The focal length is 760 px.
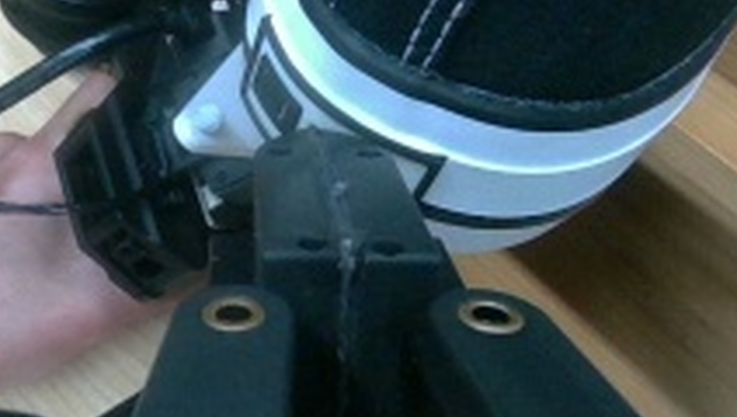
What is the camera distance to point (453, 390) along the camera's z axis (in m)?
0.070

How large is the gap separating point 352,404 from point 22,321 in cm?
19.2

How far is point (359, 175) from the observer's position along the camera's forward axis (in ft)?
0.334

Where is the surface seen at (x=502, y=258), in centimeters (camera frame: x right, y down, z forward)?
(5.8, 2.2, 35.8)

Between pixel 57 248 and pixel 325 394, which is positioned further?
pixel 57 248

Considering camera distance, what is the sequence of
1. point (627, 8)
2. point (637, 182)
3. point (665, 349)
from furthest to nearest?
point (637, 182)
point (665, 349)
point (627, 8)

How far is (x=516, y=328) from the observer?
7.5 centimetres

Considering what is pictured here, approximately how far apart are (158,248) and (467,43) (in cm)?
12.9

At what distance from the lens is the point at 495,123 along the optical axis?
0.461 feet

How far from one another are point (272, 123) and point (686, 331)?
10.24 inches

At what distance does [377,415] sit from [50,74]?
169 mm

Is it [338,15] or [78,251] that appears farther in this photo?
[78,251]

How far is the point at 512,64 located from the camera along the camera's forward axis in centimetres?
13.4

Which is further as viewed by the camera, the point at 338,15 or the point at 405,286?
the point at 338,15

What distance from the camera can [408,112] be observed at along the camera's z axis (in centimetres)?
14.2

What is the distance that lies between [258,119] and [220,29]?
7.6 centimetres

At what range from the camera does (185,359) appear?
0.066 m

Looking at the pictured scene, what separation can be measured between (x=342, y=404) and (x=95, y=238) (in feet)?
0.531

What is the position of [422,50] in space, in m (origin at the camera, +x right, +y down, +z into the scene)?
(0.009, -0.028, 0.137)

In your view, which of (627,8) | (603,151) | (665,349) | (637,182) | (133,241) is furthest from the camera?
(637,182)

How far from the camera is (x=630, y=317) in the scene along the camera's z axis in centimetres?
35.6

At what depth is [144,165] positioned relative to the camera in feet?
0.737

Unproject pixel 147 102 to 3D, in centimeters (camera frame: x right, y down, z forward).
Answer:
(-6.9, -3.3, 22.9)
